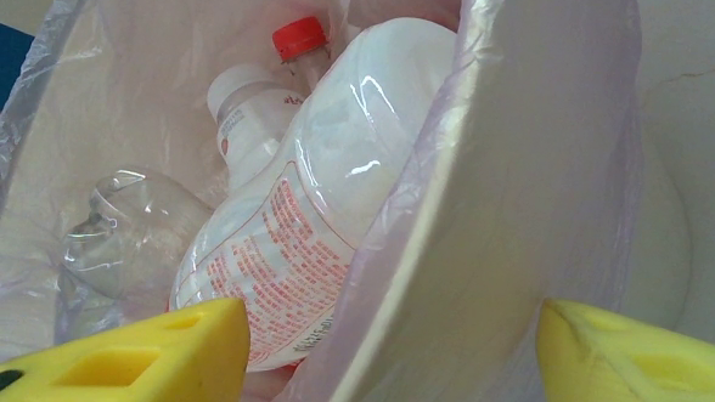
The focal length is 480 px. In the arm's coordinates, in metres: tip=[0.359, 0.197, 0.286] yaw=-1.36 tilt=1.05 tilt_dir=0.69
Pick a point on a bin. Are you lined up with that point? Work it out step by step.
Bin: at (508, 213)
Where the gripper would land if it went straight down: (671, 348)
Gap right in the picture ≈ 0.028 m (measured in the arm's xy plane; from this camera angle, the point appears left of the landing spot)
Gap up in the picture ≈ 0.016 m
Picture right, in the arm's axes = (cos(yaw), sin(yaw)) = (cos(-1.36), sin(-1.36)) = (0.209, -0.978)
Picture up, in the arm's axes = (-sin(yaw), cos(yaw)) = (0.978, 0.209)
Move = gap right * picture right + gap up * picture up = 0.028 * (0.209, -0.978) + 0.016 * (0.978, 0.209) = (0.021, -0.024) m
Goal = tip + move = (0.359, 0.197) + (0.021, -0.024) = (0.380, 0.173) m
Distance to move = sqrt(0.021^2 + (-0.024)^2) = 0.032 m
Lined up (within 0.02 m)? 0.032 >= 0.02, so no
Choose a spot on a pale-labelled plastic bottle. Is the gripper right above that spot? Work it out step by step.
Pale-labelled plastic bottle: at (252, 109)
Where the gripper would land if it went straight down: (671, 348)
Gap right in the picture ≈ -0.120 m
Gap up in the picture ≈ 0.105 m
Picture right, in the arm's axes = (cos(yaw), sin(yaw)) = (cos(-1.36), sin(-1.36)) = (0.209, -0.978)
Picture up, in the arm's axes = (-sin(yaw), cos(yaw)) = (0.978, 0.209)
Move = gap right * picture right + gap up * picture up = -0.120 * (0.209, -0.978) + 0.105 * (0.978, 0.209) = (0.078, 0.139) m
Goal = tip + move = (0.359, 0.197) + (0.078, 0.139) = (0.437, 0.336) m
Distance to move = sqrt(0.078^2 + 0.139^2) = 0.159 m
Lined up (within 0.02 m)? 0.159 >= 0.02, so no
